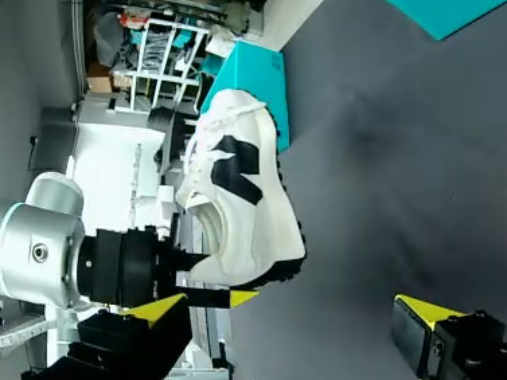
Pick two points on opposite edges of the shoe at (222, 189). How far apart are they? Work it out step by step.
True size ~ 12.7 cm
Edges: (176, 198), (279, 180)
Size in the image = sqrt((279 - 176)**2 + (198 - 180)**2) = 105 px
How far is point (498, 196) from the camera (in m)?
0.254
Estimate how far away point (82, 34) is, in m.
2.903
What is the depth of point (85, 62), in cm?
360.5
